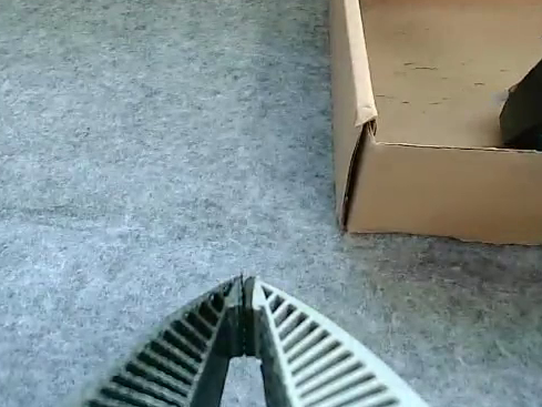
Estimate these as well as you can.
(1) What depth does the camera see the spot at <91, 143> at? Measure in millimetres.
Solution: approx. 243 mm
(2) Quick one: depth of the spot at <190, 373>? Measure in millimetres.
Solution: approx. 96 mm
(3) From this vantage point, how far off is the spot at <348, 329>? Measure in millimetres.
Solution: approx. 185 mm
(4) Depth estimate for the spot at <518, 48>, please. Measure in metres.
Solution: approx. 0.279 m
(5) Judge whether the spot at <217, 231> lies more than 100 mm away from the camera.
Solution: yep
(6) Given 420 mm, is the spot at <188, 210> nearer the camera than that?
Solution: yep
